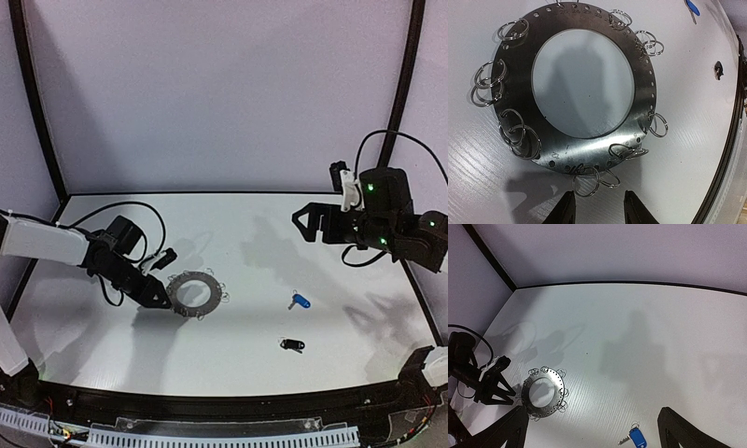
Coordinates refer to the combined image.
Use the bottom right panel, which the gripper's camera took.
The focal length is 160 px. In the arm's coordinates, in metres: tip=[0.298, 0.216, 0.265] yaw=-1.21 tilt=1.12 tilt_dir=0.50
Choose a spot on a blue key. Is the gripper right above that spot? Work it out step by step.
Blue key: at (638, 436)
Where the gripper would land: (628, 433)
Offset right in the image ~ 0.020 m
Offset up in the image ~ -0.010 m
Image right, in the arm's axes = (cos(yaw), sin(yaw)) = (cos(-1.21), sin(-1.21)) = (0.353, -0.936)
Image up, in the arm's axes = (-sin(yaw), cos(yaw)) = (0.936, 0.353)
Move = offset right * image right + offset up * image up = 0.020 * (0.353, -0.936) + (-0.010) * (0.936, 0.353) = (-0.002, -0.022) m
Target = tip + move = (0.298, 0.216) + (-0.002, -0.022) = (0.296, 0.194) m
Distance to move = sqrt((-0.002)**2 + (-0.022)**2) = 0.022 m
Lined up (within 0.02 m)? 0.022 >= 0.02, so no
